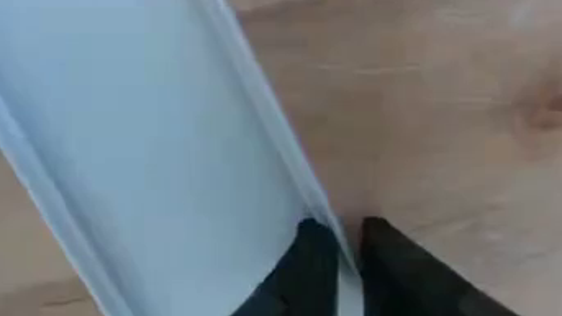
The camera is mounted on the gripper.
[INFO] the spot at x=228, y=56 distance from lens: 104 millimetres
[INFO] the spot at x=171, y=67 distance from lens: 105 millimetres
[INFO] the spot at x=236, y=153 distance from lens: 109 millimetres
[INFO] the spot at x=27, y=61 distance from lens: 108 millimetres
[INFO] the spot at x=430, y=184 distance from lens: 108 millimetres
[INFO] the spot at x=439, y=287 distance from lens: 74 millimetres
